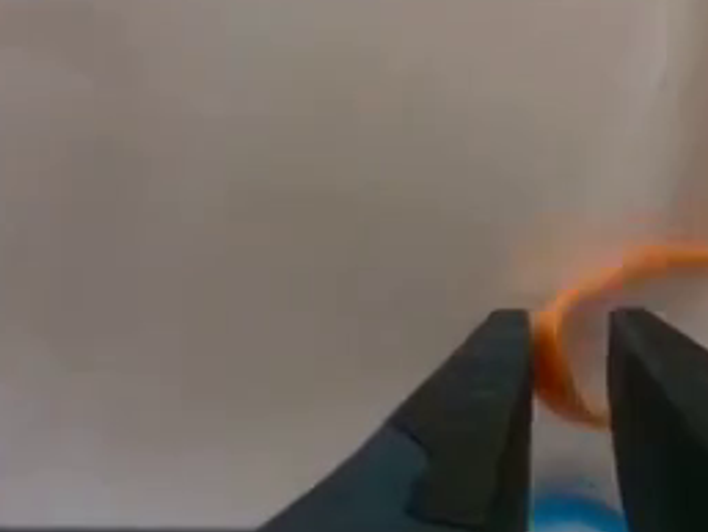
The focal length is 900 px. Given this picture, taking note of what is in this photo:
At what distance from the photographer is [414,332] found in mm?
112

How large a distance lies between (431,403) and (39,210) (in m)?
0.048

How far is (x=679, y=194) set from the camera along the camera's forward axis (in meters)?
0.115

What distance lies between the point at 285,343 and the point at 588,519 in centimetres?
5.0

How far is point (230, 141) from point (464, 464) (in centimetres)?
4.9

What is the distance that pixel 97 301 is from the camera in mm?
103

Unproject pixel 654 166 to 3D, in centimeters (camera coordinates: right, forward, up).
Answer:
(4.0, 11.3, 1.3)

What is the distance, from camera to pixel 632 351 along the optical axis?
89 millimetres

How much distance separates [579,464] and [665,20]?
0.199 feet

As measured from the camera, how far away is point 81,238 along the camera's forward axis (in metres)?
0.101

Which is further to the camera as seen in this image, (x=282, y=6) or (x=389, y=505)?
(x=282, y=6)

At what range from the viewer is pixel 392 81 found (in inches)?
4.06

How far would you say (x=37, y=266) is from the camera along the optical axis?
101mm

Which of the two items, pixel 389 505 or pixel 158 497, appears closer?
pixel 389 505

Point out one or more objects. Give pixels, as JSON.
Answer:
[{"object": "small orange band", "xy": [690, 326]}]

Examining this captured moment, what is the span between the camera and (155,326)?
105 mm

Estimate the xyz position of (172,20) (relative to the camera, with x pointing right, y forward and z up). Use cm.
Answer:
(-1.9, 9.7, 2.6)

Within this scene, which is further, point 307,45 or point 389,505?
point 307,45
